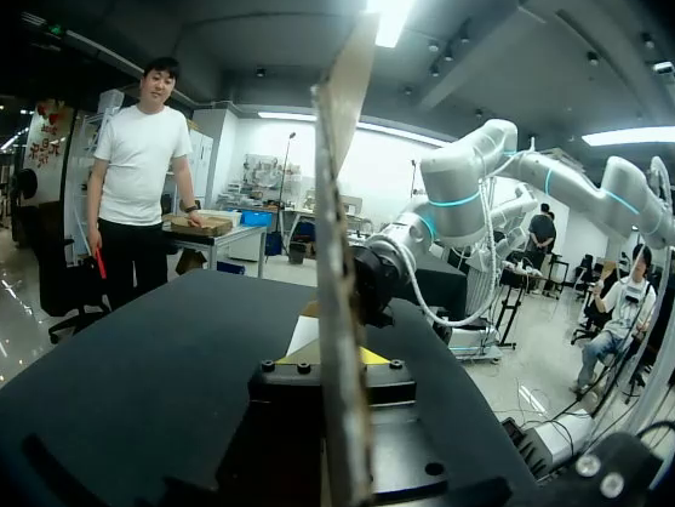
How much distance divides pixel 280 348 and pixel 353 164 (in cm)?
460.9

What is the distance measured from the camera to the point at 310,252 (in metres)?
4.002

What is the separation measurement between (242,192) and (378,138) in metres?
2.794

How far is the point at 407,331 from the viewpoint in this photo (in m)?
0.548

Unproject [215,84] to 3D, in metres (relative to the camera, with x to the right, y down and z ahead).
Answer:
(-2.143, -2.987, 3.394)

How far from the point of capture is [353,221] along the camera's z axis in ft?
14.084

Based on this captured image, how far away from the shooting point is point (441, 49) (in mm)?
2292

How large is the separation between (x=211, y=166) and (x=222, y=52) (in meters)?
2.011

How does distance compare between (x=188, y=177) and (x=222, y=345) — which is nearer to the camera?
(x=222, y=345)

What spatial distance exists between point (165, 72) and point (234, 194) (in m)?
3.834

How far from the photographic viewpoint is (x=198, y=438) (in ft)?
0.637

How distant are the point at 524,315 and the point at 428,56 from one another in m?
3.755

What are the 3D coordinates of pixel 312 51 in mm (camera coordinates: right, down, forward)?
(-359, -3012, 2921)

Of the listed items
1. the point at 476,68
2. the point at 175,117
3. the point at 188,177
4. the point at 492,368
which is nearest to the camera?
the point at 175,117

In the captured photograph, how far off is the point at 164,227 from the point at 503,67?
4.134 metres

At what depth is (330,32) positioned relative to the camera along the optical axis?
238.7 centimetres

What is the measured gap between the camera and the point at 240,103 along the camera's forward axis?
3827mm

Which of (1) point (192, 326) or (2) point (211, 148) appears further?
(2) point (211, 148)

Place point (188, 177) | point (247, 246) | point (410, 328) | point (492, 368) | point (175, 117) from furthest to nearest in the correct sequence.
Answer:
point (247, 246) > point (492, 368) > point (188, 177) > point (175, 117) > point (410, 328)

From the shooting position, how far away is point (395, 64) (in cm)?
302.9

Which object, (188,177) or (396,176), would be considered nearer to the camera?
(188,177)

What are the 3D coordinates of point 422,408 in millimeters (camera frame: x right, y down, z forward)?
(123, 222, 305)

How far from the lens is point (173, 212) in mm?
2991
